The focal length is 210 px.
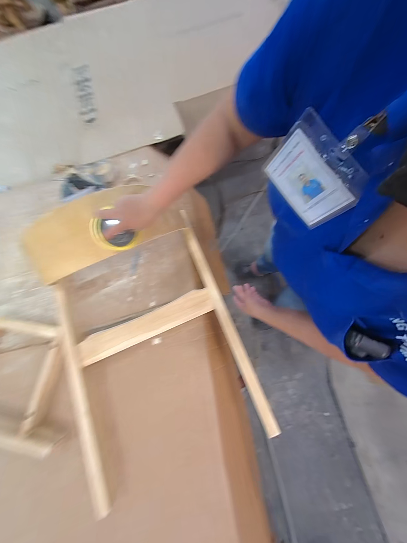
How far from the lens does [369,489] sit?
111.1 cm

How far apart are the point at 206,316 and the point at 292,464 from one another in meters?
1.113

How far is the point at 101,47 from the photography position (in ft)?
4.448

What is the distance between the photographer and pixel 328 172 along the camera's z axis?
8.27 inches

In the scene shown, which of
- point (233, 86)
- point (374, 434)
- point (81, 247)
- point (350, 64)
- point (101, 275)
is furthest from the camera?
point (374, 434)

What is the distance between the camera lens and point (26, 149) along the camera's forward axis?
1.136 meters

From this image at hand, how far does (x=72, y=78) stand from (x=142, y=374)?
1601mm

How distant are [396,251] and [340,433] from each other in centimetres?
146.0

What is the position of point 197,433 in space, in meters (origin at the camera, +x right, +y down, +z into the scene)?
(-0.016, 0.477, 0.619)

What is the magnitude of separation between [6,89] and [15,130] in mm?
394

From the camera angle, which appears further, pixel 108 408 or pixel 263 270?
pixel 263 270

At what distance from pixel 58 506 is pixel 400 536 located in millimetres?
1666

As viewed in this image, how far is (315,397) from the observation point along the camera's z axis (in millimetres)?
1227

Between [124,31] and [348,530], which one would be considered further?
[124,31]

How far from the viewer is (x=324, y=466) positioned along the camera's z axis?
3.798 feet

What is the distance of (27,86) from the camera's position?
1.214 meters

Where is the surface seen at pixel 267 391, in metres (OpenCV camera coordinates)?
(0.373, 0.701, 1.230)

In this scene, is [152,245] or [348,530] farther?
[348,530]

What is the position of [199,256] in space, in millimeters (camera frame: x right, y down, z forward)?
(-14, -49, 689)

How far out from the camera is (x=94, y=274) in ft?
2.592

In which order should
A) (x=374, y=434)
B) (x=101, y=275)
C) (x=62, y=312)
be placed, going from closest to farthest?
(x=62, y=312), (x=101, y=275), (x=374, y=434)

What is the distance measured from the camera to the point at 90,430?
0.609 meters

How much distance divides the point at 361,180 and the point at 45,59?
1.964 metres
